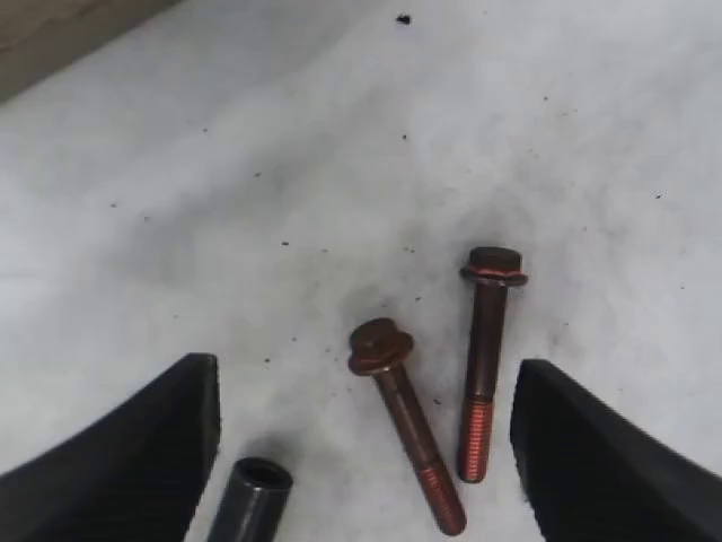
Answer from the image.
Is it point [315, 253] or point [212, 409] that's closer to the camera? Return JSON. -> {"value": "point [212, 409]"}
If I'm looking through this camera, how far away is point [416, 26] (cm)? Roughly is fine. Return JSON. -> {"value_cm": 17}
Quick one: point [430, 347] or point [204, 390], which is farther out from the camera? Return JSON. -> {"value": "point [430, 347]"}
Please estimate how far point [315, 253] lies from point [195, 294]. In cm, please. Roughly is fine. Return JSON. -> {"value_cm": 4}
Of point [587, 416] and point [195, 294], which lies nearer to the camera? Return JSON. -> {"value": "point [587, 416]"}
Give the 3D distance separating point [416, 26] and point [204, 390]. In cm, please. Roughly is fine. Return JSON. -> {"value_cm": 12}
